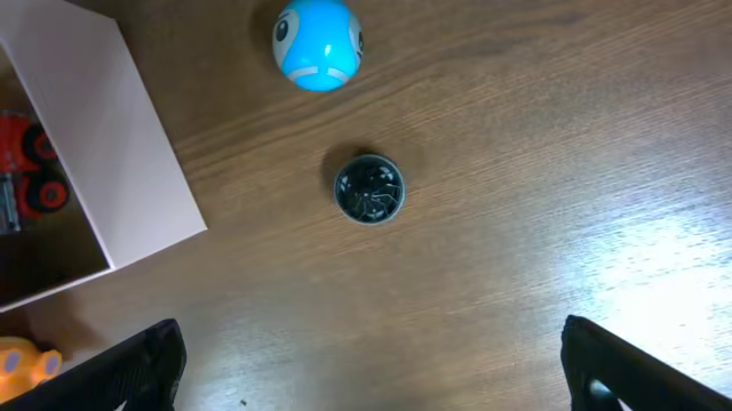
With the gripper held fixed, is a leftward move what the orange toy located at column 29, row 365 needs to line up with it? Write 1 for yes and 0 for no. 0
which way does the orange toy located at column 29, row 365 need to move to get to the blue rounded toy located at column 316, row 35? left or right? right
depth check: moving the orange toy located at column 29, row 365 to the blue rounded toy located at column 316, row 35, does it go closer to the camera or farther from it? closer
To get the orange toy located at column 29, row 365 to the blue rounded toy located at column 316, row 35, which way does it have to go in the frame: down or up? up
